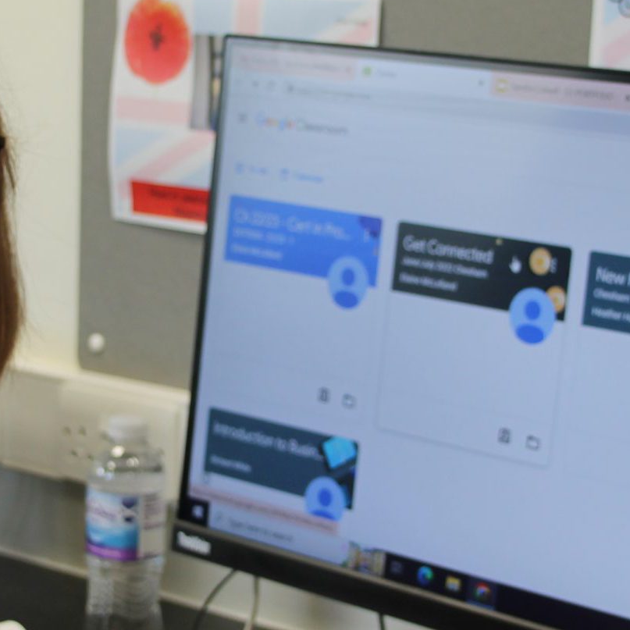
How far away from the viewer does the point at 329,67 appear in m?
1.26

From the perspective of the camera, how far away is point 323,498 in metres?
1.28

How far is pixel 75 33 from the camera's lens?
1.71 meters

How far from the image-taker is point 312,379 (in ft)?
4.20

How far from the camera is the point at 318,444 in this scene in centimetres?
128

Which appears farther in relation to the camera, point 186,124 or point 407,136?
point 186,124

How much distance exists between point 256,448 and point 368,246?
0.19 meters

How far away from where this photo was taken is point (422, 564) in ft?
4.04

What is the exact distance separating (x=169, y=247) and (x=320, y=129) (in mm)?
417

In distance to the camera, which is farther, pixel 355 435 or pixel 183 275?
pixel 183 275

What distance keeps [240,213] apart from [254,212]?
0.05 feet

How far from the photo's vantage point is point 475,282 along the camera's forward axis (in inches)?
46.7

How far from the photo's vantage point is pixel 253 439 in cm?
132

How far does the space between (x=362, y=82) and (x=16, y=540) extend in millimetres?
804

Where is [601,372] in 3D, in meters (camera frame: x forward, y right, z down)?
(1.14, 0.19, 0.04)

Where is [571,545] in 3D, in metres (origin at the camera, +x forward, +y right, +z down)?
(1.16, 0.17, 0.16)

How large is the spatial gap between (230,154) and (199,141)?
30cm

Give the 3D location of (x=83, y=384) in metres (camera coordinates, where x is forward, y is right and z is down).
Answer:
(1.71, -0.23, 0.07)

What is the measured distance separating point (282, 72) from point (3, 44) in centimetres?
59

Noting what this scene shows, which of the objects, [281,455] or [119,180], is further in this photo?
[119,180]

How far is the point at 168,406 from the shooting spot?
1.64 m
